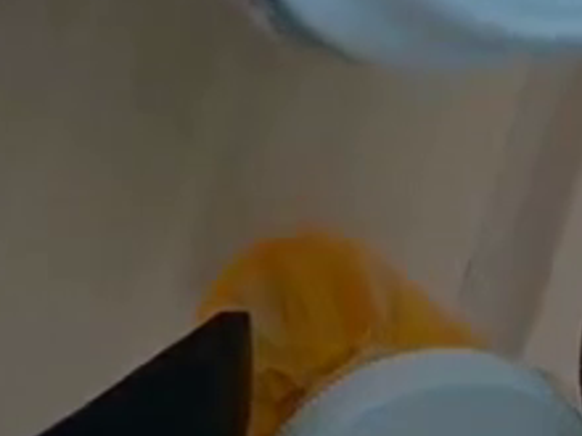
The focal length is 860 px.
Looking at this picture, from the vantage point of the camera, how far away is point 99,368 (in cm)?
16.9

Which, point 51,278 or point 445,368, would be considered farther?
point 51,278

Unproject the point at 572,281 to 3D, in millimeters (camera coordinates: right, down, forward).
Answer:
(77, 17, 230)

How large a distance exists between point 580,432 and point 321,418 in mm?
29

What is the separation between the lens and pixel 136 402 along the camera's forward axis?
80mm

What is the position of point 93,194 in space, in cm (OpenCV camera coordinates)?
(-3.6, -0.4, 16.2)

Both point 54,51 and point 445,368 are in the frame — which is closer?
point 445,368

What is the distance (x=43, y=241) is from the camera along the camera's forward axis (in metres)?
0.16

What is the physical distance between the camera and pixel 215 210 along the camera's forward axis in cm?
16.6

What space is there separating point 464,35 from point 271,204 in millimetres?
96

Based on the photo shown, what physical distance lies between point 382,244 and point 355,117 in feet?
0.09

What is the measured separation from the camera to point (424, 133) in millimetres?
170

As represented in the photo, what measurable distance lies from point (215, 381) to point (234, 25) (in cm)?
9.0

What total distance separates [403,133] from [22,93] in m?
0.07

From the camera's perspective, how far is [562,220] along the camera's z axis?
22.5 centimetres

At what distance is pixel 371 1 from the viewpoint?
7.9cm

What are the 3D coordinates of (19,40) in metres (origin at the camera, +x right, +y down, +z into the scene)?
(-0.047, -0.031, 0.154)

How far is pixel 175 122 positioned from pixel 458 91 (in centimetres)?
5.6

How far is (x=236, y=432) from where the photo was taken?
0.10 meters

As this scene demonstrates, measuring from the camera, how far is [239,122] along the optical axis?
0.537ft
